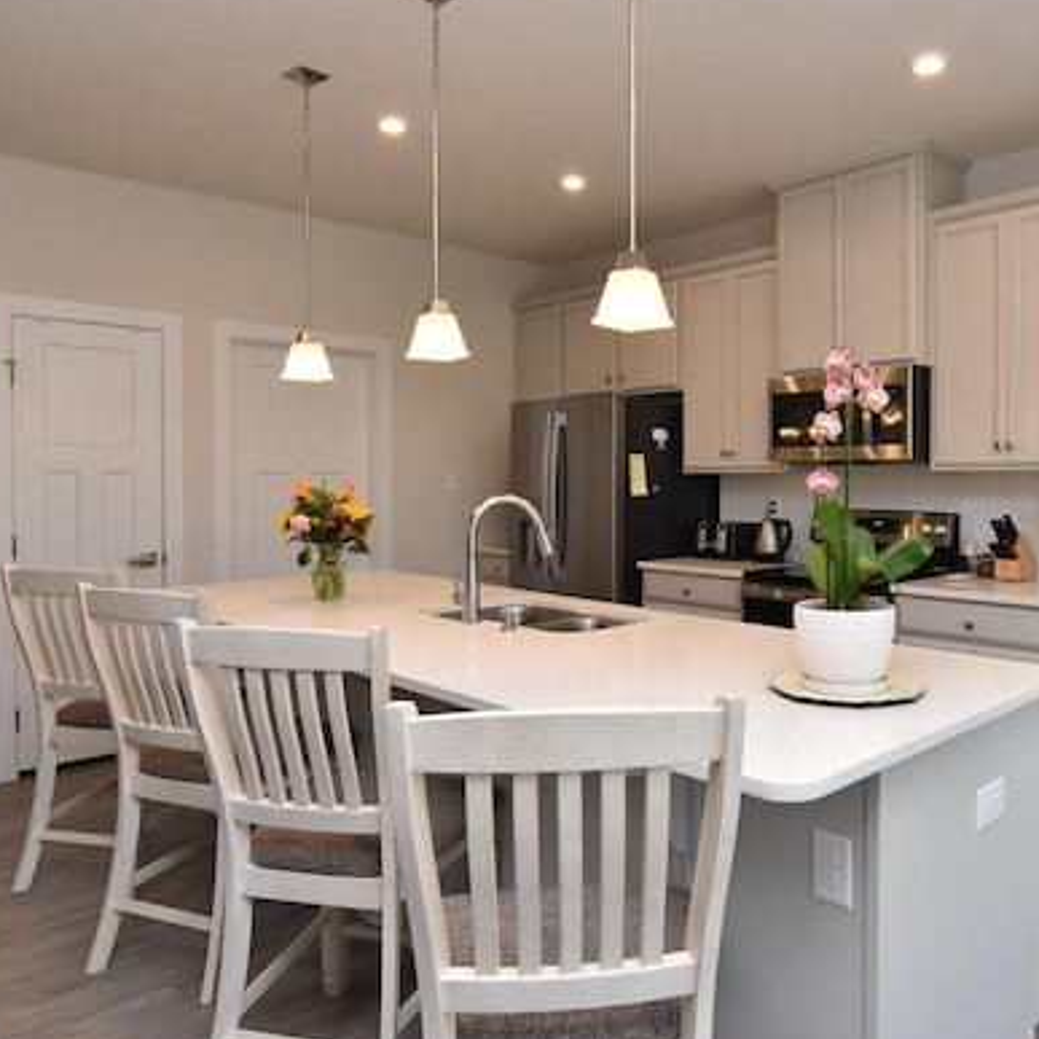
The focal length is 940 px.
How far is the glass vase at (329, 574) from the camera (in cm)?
317.8
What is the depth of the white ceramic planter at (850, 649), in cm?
172.9
